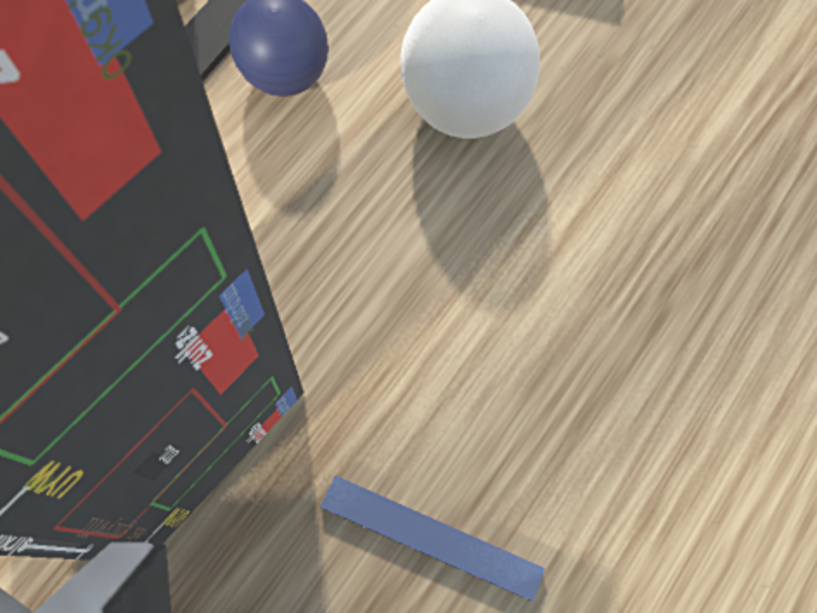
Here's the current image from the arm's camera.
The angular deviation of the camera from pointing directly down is 20 deg.
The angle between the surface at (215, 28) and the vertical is 90 deg.
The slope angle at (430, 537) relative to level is 0 deg.
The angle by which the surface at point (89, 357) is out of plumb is 0 deg.
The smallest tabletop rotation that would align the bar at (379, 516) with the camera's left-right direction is 24 deg.
